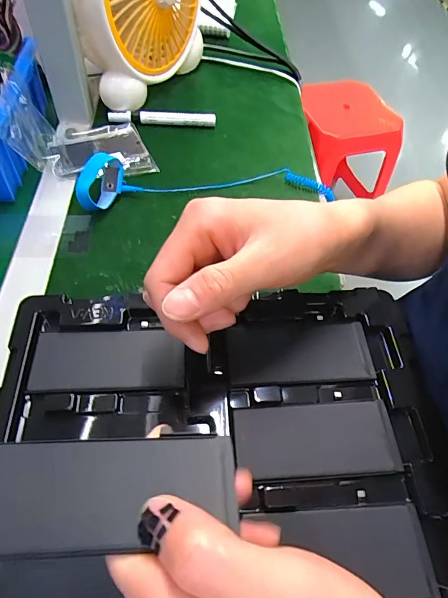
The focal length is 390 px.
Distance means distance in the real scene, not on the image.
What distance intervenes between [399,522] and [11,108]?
469mm

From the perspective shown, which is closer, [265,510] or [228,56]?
[265,510]

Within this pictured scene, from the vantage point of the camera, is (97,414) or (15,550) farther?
(97,414)

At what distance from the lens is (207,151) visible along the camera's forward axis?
51.3 cm

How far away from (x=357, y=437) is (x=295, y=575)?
0.14 meters

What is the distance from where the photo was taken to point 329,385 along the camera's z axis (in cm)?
26.0

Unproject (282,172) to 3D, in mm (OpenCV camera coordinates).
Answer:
(73, -158, 480)

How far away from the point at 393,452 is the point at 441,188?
256 millimetres

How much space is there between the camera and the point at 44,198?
42.3cm

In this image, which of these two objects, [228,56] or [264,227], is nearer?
[264,227]

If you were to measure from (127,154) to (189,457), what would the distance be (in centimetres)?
40.6

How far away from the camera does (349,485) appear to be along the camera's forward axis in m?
0.23

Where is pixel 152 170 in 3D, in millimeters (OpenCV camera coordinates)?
(-87, -156, 471)

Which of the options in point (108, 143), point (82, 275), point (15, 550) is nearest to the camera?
point (15, 550)

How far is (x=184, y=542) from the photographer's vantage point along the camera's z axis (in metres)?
0.12

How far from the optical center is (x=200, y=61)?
617 mm

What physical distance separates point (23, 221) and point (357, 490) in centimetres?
40.8

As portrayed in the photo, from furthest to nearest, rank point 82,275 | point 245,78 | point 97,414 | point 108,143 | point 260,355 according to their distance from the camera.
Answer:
point 245,78, point 108,143, point 82,275, point 260,355, point 97,414

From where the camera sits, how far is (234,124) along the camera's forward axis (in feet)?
1.78

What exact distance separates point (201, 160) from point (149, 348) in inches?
12.89

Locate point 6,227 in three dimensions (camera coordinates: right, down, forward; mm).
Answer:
(-237, -78, 420)

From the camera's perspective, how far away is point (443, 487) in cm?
22.1

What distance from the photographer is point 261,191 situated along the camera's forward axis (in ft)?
1.61
